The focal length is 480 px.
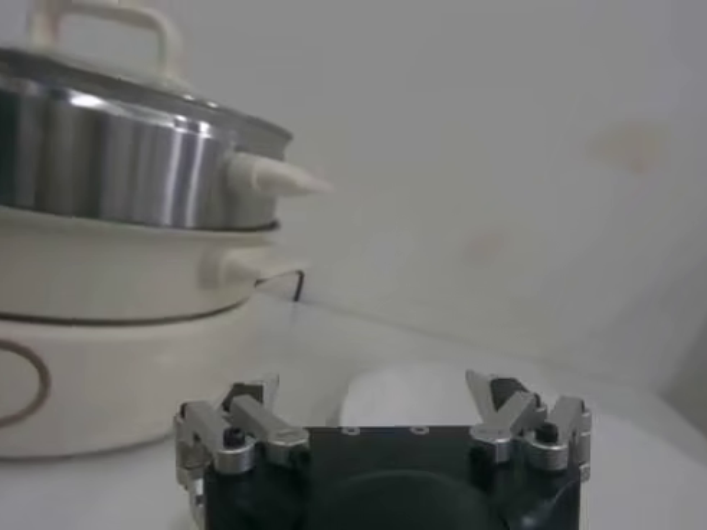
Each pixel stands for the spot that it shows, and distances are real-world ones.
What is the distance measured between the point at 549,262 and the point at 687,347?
8.80 inches

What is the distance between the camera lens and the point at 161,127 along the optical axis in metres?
0.26

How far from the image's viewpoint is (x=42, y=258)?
24.2cm

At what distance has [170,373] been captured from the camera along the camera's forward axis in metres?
0.30

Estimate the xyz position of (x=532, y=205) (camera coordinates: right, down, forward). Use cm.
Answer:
(24.3, -8.1, 64.9)

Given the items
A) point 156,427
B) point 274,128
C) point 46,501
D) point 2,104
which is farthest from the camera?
point 274,128

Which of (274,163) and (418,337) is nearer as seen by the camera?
(274,163)

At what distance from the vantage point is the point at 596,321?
2.177ft

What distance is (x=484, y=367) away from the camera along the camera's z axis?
0.60 m

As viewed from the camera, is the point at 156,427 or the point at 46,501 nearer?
the point at 46,501

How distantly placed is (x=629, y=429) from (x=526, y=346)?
21.5cm

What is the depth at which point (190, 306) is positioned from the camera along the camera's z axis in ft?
0.98

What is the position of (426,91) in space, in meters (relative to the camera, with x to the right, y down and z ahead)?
(0.099, -0.233, 0.643)

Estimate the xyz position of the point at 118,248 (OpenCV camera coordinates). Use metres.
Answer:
(-0.127, -0.009, 0.257)

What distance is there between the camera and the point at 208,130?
0.909 ft

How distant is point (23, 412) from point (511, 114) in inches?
24.01

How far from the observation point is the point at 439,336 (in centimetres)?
68.8

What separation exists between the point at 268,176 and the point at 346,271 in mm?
417

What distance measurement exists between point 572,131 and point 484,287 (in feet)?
0.77

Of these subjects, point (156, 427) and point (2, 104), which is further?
point (156, 427)

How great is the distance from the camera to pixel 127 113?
0.24 m

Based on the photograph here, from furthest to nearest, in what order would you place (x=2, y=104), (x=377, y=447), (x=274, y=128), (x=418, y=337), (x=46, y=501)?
(x=418, y=337), (x=274, y=128), (x=46, y=501), (x=2, y=104), (x=377, y=447)

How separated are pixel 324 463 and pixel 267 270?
0.574ft
